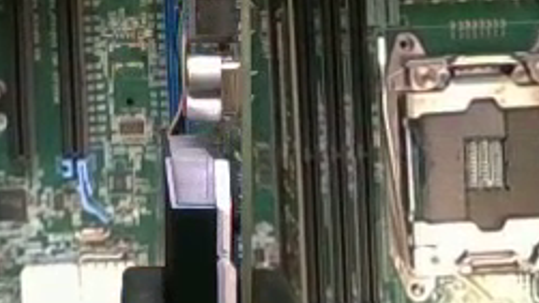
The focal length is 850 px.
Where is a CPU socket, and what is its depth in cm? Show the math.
Pixel: (484, 127)
Opposite edges: (481, 57), (491, 272)
Size in the image = sqrt((491 - 481)^2 + (272 - 57)^2) = 215 px
Actual size ≈ 8.1 cm
Depth = focal length * actual size / size in the image = 850 * 8.1 / 215 = 32.0 cm
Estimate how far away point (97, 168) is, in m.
0.325
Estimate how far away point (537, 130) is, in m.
0.322
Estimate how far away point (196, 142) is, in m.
0.157
